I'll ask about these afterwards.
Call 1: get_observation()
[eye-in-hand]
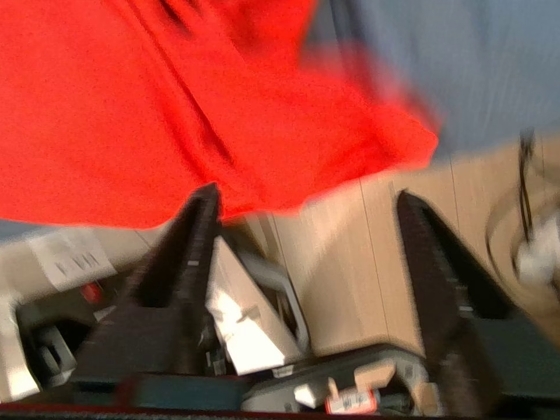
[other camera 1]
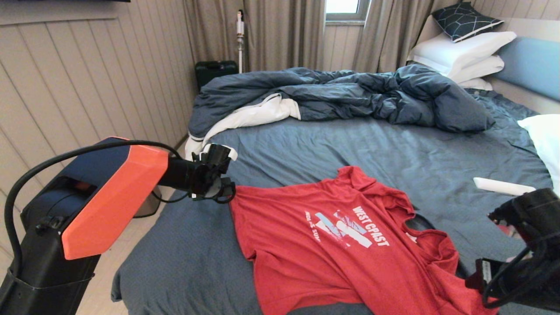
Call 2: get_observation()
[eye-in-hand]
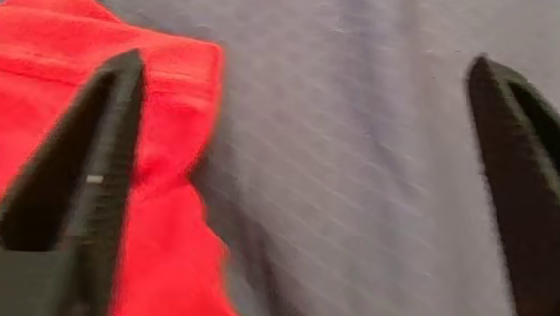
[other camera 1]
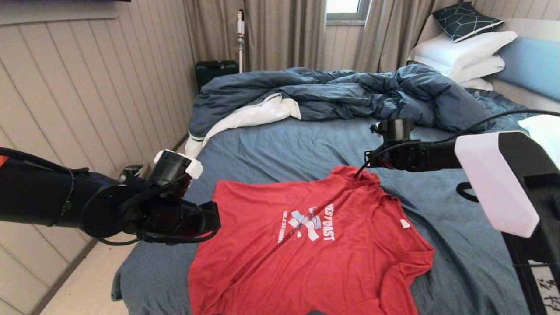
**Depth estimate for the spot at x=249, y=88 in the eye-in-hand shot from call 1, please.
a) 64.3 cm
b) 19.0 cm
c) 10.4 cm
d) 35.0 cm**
b

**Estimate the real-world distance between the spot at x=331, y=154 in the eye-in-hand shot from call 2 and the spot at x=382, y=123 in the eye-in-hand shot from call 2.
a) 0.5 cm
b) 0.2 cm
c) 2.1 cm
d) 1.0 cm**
c

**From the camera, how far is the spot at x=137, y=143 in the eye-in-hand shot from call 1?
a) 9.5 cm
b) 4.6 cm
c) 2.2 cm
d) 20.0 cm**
d

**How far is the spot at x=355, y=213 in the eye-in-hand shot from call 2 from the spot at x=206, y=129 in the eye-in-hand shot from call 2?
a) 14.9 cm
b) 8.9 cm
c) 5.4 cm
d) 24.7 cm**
c

